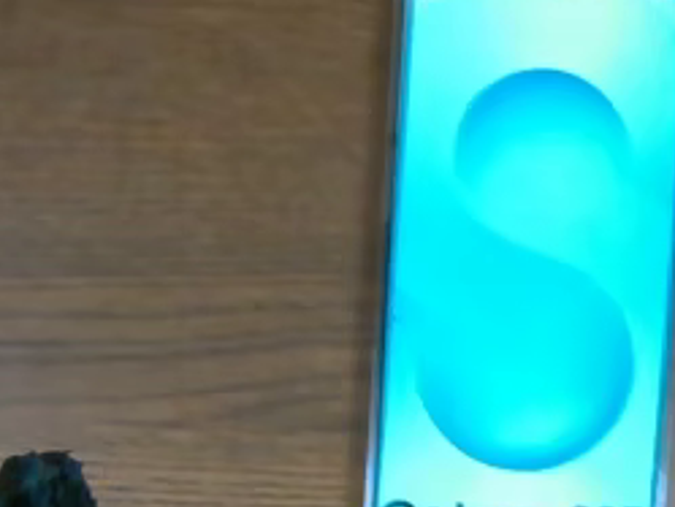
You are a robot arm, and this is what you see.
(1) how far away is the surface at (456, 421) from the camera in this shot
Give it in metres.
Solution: 0.209
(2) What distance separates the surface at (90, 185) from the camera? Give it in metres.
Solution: 0.219
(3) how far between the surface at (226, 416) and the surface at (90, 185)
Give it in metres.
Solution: 0.063
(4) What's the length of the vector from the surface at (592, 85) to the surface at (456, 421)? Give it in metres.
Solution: 0.085
